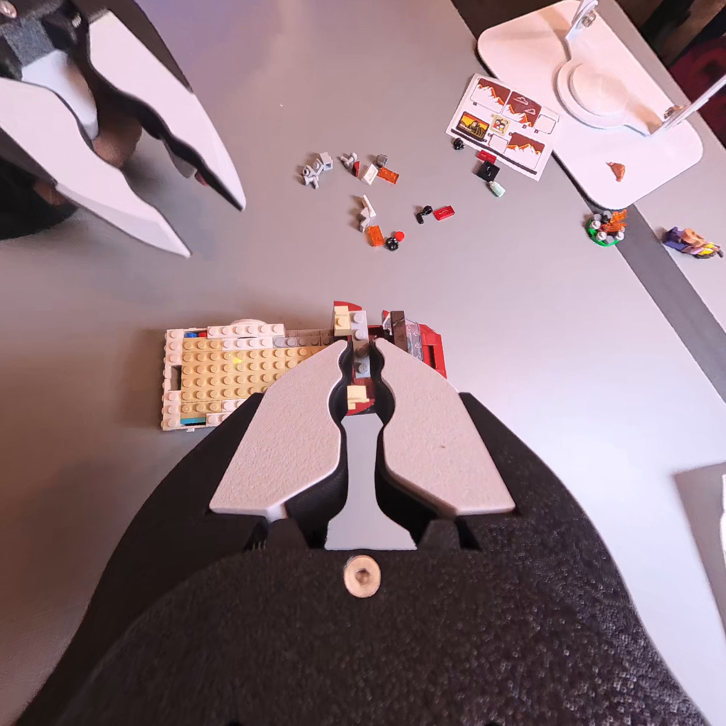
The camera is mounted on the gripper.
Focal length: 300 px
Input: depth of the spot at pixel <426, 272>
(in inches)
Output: 9.9in
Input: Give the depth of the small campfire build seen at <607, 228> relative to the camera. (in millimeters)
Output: 274mm
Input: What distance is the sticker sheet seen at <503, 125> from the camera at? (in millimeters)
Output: 291mm
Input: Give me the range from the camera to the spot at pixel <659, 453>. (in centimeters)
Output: 24.8cm
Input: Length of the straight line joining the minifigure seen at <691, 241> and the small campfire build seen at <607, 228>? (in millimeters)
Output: 77mm
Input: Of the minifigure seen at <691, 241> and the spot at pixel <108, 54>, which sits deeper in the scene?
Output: the minifigure seen at <691, 241>
